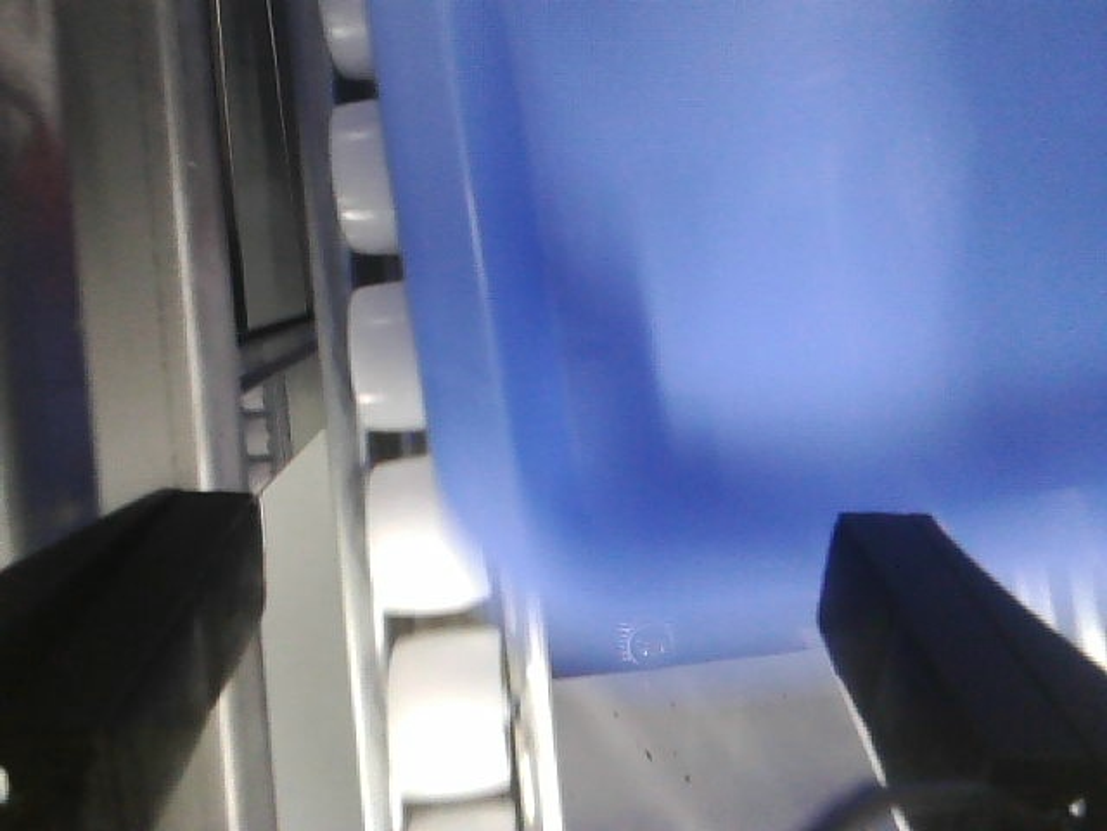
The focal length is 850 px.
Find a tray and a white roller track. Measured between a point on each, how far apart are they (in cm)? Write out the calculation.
Tray: at (725, 277), depth ≈ 21.7 cm
White roller track: at (422, 553), depth ≈ 20.6 cm
Difference in the image plane ≈ 10.1 cm
Depth difference = 21.7 - 20.6 = 1.1 cm
Total distance = √(difference in the image plane² + depth difference²) = √(10.1² + 1.1²) = 10.2 cm
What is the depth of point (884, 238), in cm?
21.6
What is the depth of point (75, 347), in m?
0.186
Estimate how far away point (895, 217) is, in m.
0.216
